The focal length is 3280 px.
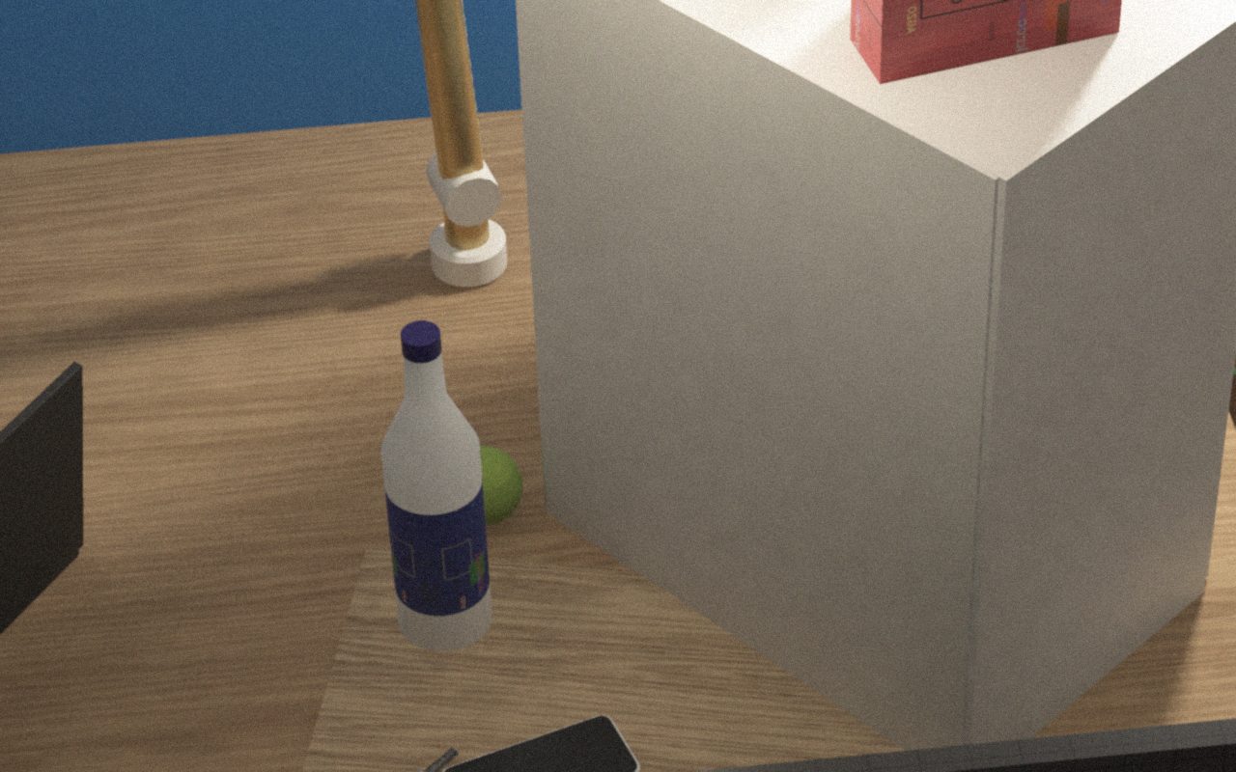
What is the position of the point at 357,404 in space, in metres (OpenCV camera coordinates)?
(-0.227, 0.016, 2.859)

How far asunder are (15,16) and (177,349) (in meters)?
0.375

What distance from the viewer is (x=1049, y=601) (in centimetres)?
245.4

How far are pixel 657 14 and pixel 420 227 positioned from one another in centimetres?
78.7

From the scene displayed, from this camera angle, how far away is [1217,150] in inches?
91.14

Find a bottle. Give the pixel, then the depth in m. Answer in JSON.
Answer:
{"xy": [435, 506], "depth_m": 2.521}

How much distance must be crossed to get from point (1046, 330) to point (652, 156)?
0.326 metres

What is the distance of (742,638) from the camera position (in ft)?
8.603

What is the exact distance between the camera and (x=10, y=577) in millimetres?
2624

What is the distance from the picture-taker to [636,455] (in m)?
2.601

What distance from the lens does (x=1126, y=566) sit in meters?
2.525

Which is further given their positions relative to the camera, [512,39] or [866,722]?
[512,39]

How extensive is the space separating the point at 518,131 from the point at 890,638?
0.864 meters

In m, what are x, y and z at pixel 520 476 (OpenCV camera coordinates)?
(-0.081, 0.075, 2.726)

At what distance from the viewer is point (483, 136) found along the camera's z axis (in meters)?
3.148

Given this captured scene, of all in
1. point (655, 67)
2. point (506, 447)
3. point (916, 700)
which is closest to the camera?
point (655, 67)

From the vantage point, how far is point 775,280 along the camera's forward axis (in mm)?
2349

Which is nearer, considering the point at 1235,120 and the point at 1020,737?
the point at 1235,120
